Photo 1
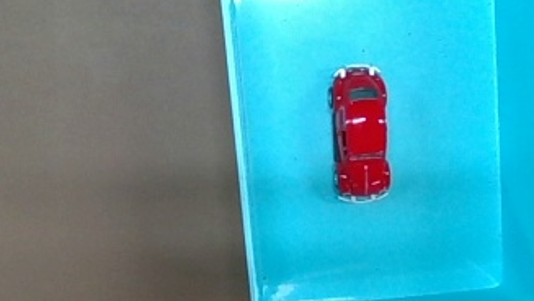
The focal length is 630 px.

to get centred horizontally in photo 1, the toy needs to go left.
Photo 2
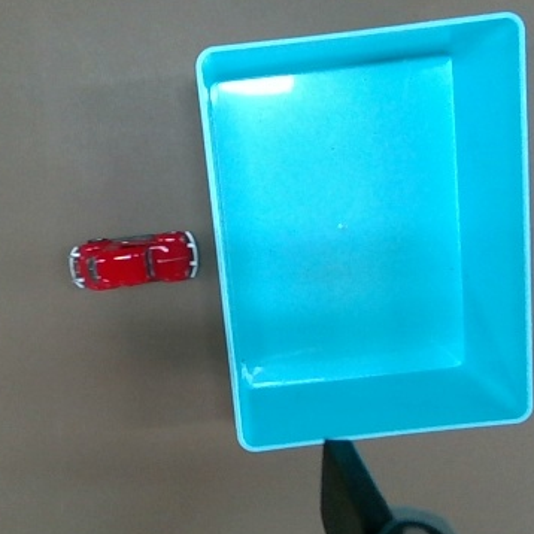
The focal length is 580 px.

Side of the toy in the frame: left.
